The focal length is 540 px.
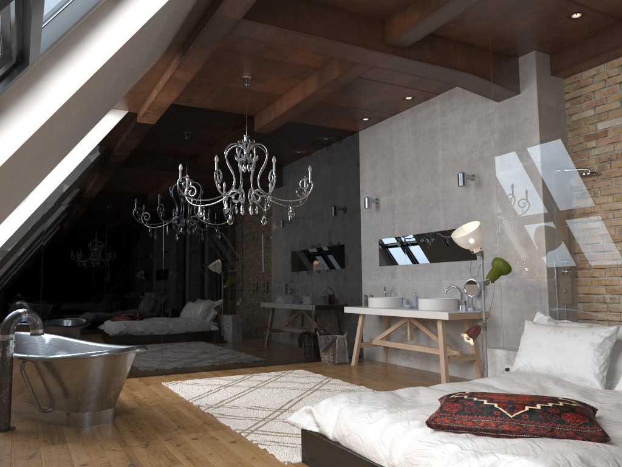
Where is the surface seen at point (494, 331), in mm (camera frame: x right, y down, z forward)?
(1944, 1031, 5699)

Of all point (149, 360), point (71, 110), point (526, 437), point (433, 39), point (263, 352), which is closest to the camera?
point (526, 437)

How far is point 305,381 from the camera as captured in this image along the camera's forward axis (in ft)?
19.4

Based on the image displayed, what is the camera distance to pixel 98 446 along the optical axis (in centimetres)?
360

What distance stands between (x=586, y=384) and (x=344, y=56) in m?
3.21

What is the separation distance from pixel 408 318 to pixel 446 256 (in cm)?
88

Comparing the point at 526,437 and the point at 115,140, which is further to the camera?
the point at 115,140

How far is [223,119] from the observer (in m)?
7.13

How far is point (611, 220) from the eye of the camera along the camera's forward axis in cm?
396

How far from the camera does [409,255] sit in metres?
6.99

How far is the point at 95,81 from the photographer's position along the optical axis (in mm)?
2953

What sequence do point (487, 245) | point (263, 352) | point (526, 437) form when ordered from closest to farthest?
point (526, 437), point (487, 245), point (263, 352)

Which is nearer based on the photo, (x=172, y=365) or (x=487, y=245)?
(x=487, y=245)

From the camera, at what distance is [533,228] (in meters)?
4.57

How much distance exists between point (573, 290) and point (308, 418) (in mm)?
2382

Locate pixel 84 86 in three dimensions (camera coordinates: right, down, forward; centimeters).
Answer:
(-117, -76, 278)

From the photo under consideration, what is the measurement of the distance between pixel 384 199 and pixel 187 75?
3.40 metres

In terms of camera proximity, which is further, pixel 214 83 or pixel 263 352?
pixel 263 352

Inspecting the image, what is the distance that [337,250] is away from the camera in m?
7.78

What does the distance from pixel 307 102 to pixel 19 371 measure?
3937 mm

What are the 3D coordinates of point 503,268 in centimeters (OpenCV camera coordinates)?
(164, 30, 459)

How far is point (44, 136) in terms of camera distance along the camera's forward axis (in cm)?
289

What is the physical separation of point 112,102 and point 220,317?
330cm
